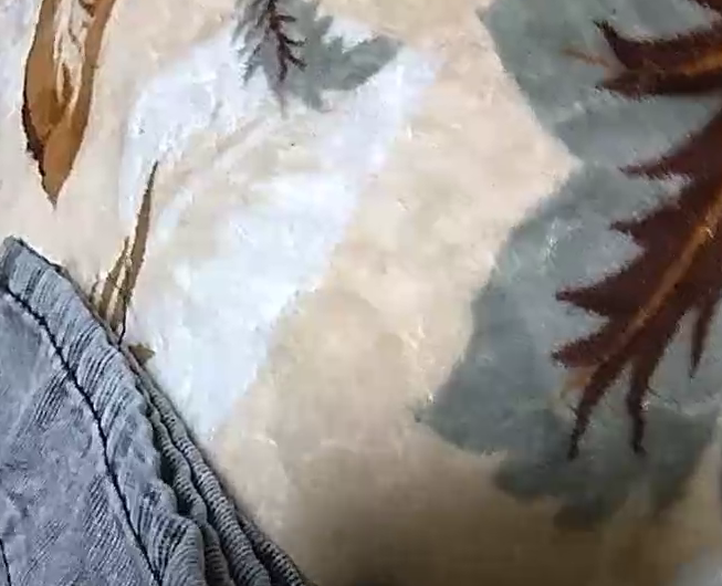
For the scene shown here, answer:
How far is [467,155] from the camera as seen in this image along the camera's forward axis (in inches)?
5.44

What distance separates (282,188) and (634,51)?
3.45 inches

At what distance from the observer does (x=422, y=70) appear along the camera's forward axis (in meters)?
0.153

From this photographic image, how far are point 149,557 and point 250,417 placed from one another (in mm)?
36

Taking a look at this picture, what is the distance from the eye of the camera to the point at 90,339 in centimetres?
15.7

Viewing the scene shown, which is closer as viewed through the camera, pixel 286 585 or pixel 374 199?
pixel 286 585

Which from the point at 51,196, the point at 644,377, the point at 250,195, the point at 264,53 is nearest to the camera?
the point at 644,377

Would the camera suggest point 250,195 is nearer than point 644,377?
No

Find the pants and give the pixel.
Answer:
[94,526]

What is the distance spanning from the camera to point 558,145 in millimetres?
128

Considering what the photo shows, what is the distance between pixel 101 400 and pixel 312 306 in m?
0.055

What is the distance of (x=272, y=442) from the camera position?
0.438 ft

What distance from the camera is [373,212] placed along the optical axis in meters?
0.145

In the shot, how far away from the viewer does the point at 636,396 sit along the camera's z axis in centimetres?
10.6

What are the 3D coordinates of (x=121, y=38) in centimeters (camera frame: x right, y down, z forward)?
(-8.2, -9.8, 23.0)

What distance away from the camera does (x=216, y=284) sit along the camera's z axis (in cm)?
16.0

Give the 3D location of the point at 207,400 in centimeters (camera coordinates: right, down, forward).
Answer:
(-3.4, 2.4, 14.7)
